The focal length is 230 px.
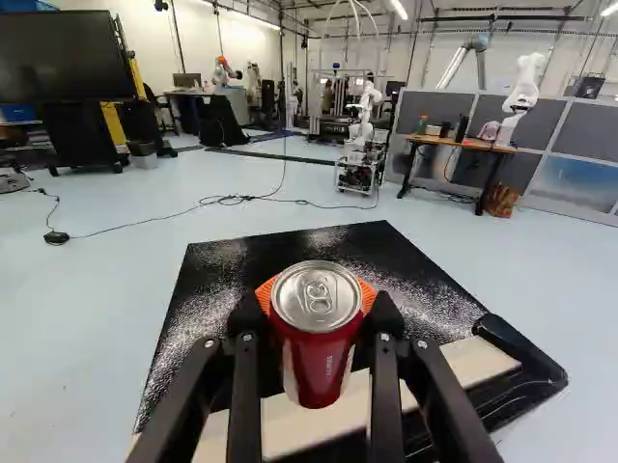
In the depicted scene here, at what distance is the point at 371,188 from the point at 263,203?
1350mm

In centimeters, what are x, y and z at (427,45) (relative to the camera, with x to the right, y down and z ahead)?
(306.7, -545.0, 633.5)

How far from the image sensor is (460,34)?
607.9cm

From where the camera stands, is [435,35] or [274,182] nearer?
[274,182]

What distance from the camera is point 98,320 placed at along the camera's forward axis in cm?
124.1

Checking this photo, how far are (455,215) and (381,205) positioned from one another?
812mm

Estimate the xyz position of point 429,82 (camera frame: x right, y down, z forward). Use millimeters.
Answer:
(3238, -4595, 6625)

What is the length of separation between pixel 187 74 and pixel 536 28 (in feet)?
28.48

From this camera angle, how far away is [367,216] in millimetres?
2493

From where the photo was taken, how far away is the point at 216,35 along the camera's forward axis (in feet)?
20.09

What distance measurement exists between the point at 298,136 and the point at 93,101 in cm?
469.0

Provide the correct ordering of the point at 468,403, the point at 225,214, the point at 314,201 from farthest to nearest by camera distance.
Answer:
the point at 314,201, the point at 225,214, the point at 468,403

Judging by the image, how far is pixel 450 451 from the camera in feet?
0.28

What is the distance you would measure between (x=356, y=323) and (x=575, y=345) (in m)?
1.84

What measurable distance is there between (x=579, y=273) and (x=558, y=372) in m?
2.33

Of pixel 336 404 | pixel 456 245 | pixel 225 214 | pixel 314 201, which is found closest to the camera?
pixel 336 404

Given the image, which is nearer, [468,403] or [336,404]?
[468,403]

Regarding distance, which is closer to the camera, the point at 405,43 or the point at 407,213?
the point at 407,213

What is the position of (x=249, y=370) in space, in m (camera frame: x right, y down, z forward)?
(-0.032, 0.061, 0.108)

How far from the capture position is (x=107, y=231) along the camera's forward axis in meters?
2.02

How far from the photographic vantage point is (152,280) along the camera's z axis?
5.014 feet

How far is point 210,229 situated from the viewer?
2.14 meters

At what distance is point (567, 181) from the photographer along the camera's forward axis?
2.54 metres
